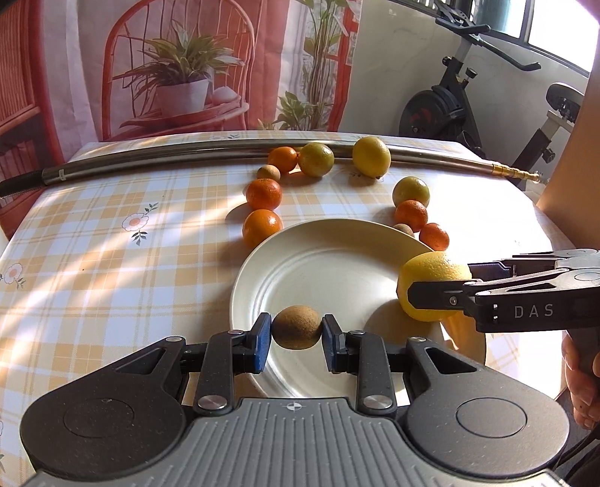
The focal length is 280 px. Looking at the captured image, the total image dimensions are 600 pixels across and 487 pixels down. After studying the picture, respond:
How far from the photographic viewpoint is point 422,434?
0.153 ft

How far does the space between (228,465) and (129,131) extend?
2.234 ft

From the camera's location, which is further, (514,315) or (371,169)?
(371,169)

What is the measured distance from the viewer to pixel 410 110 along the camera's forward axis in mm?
1279

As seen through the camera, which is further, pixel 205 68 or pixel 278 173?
pixel 205 68

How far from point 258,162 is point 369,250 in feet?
0.71

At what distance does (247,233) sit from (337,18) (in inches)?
36.96

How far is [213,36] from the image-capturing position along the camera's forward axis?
0.50 metres

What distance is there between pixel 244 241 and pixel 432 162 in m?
0.38

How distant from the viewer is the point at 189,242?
0.25 metres

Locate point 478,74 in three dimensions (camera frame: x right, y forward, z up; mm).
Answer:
(916, 957, 897)

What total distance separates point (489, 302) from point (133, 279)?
0.25 m

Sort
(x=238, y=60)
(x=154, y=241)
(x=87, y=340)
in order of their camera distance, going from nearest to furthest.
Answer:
(x=87, y=340) → (x=154, y=241) → (x=238, y=60)

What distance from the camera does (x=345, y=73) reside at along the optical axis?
2.982ft

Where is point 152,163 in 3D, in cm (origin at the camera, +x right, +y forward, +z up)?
(-20.0, 34.3, 12.7)

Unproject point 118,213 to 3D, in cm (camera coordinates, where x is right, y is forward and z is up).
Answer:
(-20.1, 27.2, 4.6)

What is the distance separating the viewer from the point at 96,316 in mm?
182

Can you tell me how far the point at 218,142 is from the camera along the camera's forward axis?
361 millimetres

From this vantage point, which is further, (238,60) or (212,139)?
(238,60)

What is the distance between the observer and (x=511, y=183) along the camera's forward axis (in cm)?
49.1

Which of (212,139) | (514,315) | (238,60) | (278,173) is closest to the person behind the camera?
(514,315)

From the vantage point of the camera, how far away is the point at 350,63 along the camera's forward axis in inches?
35.15

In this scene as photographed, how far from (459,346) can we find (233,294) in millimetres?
175
